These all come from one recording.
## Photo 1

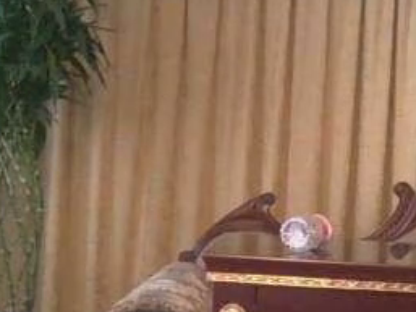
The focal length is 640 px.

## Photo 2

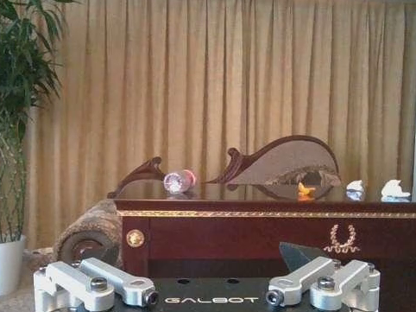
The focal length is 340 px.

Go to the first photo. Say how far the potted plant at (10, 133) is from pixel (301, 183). 1.36 meters
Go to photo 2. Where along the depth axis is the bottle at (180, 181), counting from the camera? 0.92 meters
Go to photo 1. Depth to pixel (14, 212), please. 2.63 meters
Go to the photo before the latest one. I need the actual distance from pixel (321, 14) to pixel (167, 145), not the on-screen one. 0.99 meters
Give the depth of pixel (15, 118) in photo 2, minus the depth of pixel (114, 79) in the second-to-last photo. -1.06 meters
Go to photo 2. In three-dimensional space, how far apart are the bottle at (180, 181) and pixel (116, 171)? 2.10 meters
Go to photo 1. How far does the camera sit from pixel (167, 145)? 3.18 meters
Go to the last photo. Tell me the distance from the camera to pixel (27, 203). 2.73 meters
